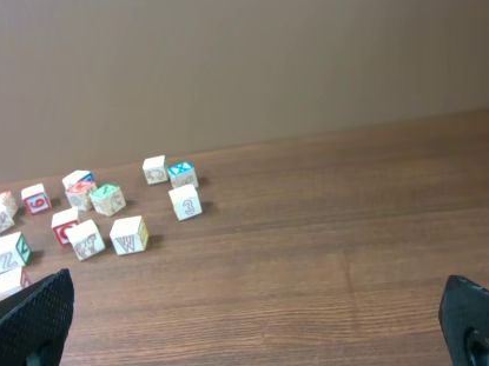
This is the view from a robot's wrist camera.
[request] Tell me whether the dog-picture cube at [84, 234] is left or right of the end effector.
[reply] Confirmed: left.
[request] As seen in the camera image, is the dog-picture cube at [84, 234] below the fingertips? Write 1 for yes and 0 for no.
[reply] 0.
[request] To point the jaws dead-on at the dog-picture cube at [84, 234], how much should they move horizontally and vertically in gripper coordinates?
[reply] You'd move 192 millimeters to the left and 185 millimeters down.
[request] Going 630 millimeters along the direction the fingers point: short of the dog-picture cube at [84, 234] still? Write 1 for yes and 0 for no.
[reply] 0
